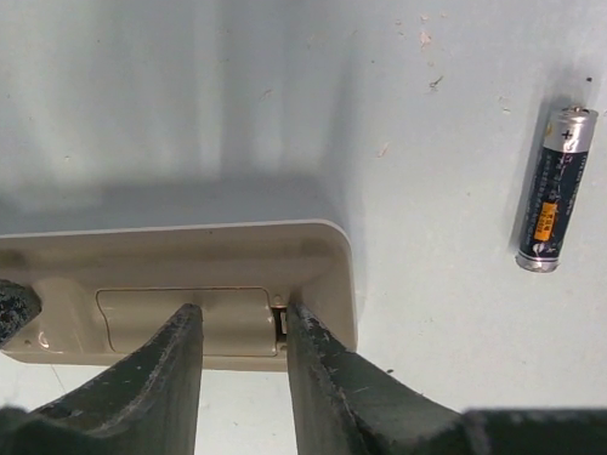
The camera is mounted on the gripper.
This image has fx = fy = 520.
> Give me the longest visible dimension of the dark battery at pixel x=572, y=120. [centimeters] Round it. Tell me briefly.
I'd put the dark battery at pixel x=572, y=120 at 4 centimetres.
